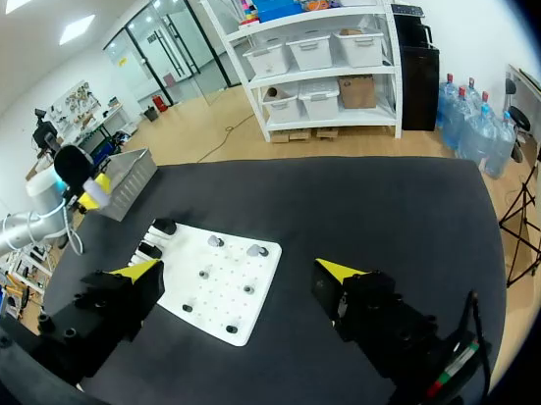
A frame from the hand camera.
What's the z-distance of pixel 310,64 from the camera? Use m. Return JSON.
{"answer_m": 1.17}

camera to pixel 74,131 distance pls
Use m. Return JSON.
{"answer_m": 2.62}

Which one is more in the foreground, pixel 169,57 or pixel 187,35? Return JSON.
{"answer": "pixel 187,35"}

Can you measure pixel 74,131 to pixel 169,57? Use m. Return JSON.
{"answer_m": 2.56}

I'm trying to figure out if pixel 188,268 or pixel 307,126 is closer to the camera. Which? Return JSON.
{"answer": "pixel 188,268"}

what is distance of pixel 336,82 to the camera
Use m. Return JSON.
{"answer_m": 1.37}

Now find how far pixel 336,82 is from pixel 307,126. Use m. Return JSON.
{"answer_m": 0.44}

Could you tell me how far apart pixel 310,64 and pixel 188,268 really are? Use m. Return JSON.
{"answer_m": 1.42}

